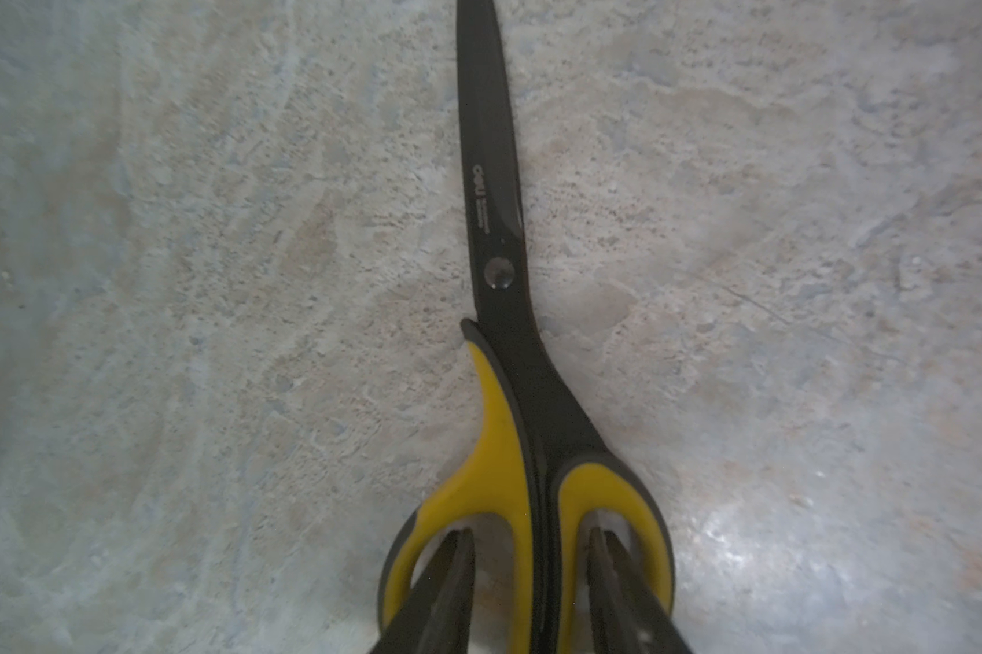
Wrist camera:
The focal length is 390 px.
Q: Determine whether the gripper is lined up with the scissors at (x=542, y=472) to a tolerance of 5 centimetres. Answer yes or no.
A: yes
